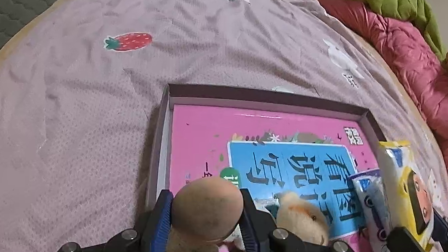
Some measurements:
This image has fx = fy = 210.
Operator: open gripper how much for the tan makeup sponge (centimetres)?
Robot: About 3.6 centimeters across.
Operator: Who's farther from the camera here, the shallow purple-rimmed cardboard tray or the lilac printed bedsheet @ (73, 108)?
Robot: The farther one is the shallow purple-rimmed cardboard tray.
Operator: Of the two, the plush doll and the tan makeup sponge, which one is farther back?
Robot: The plush doll is more distant.
